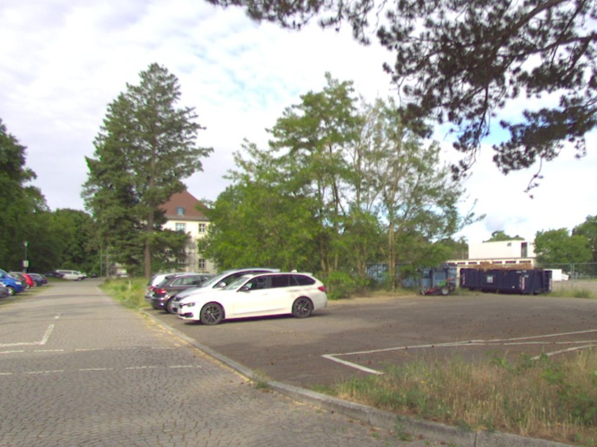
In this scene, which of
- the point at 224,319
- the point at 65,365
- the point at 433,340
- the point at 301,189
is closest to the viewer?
the point at 65,365

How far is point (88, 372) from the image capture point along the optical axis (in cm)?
1038

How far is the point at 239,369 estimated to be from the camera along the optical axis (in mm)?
10525

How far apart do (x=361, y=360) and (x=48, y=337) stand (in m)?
9.43

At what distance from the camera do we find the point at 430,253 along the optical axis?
32037 millimetres

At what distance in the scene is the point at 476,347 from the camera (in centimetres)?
1167

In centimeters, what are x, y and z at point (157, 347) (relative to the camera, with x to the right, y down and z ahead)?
(-320, 278, 1430)

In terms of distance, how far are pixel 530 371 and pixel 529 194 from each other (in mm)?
7001

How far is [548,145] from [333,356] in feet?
21.1

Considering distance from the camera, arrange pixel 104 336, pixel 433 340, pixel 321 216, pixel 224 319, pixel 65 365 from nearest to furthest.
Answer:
pixel 65 365, pixel 433 340, pixel 104 336, pixel 224 319, pixel 321 216

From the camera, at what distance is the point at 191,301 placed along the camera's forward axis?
61.4 ft

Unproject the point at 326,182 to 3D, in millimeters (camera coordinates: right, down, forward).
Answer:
(1218, -1716, 26199)

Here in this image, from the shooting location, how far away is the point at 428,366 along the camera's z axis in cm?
958

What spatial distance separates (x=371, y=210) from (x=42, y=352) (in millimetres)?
21515

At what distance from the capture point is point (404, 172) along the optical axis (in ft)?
106

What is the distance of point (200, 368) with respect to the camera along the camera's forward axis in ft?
36.2

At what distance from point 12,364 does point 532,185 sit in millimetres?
11526

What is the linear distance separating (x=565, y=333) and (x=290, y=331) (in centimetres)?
715

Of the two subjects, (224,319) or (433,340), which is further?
(224,319)

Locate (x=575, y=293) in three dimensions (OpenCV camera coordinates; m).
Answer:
(16.38, 4.01, 34.69)

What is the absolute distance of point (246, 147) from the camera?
30.8 meters

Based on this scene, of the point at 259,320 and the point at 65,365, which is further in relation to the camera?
the point at 259,320

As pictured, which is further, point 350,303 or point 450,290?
point 450,290
